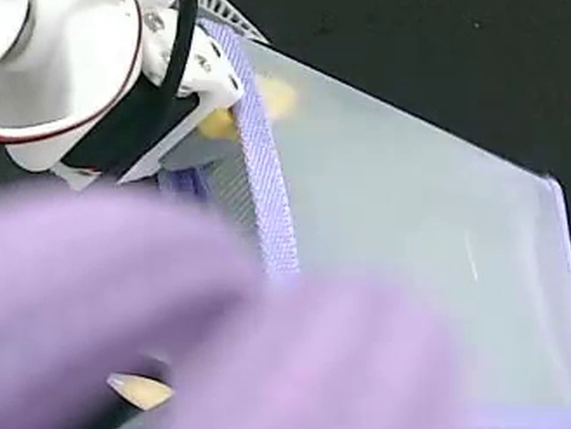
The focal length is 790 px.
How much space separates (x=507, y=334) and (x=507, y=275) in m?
0.026

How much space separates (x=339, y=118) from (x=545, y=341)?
130 mm

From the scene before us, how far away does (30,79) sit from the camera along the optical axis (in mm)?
172

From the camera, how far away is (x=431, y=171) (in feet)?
1.106

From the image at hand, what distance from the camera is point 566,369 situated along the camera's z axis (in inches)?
13.15

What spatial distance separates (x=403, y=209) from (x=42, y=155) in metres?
0.175

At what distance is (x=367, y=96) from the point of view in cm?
35.5

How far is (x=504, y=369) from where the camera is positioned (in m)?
0.316

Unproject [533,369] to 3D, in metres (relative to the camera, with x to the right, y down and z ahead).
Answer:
(0.104, 0.065, 0.324)

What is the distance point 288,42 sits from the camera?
0.359 meters

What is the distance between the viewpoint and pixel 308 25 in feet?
1.201

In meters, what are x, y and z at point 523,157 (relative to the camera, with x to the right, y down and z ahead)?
(0.114, -0.027, 0.378)

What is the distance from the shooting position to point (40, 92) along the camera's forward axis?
0.563 ft

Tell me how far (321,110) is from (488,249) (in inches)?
3.59

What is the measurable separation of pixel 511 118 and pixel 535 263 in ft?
0.254

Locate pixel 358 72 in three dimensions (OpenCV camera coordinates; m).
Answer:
(0.033, -0.065, 0.365)

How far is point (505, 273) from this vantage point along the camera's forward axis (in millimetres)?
330
